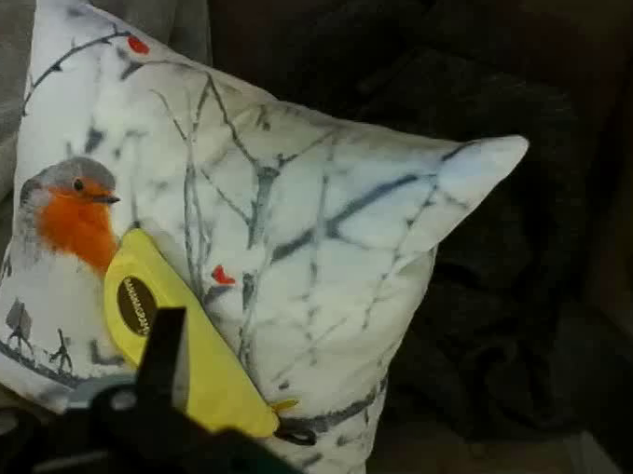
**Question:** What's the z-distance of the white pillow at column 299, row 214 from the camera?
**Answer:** 0.556 meters

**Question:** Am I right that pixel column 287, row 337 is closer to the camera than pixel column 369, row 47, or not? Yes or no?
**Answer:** Yes

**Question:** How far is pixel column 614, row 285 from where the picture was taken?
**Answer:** 0.841 meters

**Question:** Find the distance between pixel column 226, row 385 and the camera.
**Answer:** 0.549 meters

